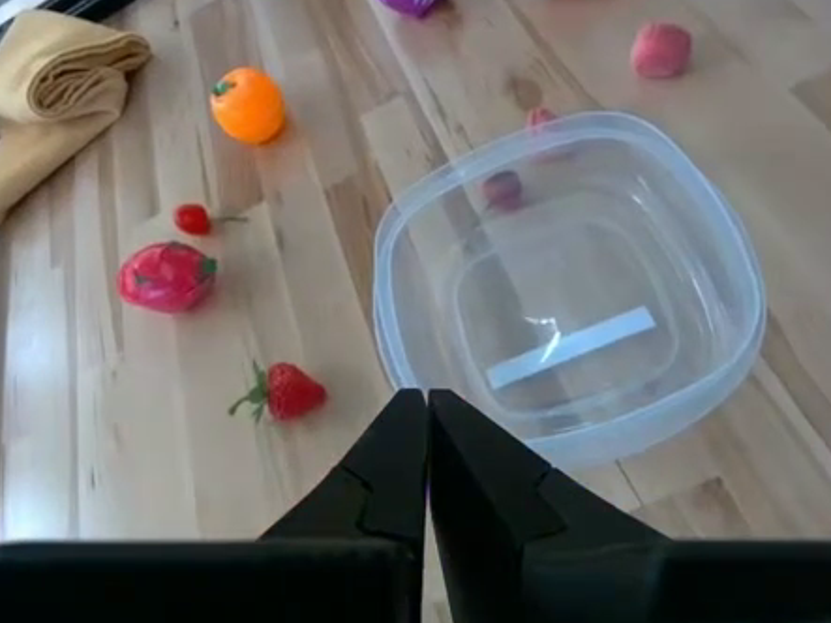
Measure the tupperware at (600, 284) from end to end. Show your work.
Real size ≈ 19.1 cm
Edge pixels: (386, 358), (743, 236)
Size in pixels = √((743 − 386)² + (358 − 236)²) = 377 px
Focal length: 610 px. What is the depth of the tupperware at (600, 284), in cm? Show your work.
Distance from the camera = focal length × real size ÷ size in pixels = 610 × 19.1 ÷ 377 = 30.9 cm
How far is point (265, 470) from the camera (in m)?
0.344
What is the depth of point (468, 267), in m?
0.352
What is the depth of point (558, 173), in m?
0.356
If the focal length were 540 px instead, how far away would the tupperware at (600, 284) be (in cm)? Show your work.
Distance from the camera = focal length × real size ÷ size in pixels = 540 × 19.1 ÷ 377 = 27.4 cm
